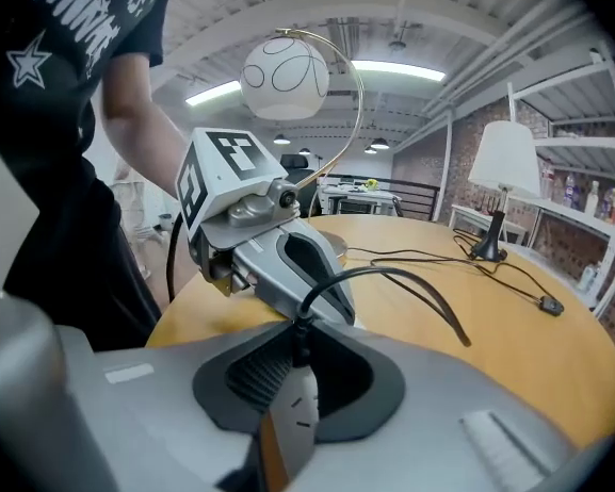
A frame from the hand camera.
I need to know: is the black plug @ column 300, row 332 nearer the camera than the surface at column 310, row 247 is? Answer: Yes
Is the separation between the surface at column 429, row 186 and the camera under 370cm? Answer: Yes
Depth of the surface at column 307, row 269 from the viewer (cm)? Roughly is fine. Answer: Around 15cm
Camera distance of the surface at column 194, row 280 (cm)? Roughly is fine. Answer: Around 22cm
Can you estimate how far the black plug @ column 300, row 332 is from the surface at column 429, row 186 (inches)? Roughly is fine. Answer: Around 141in
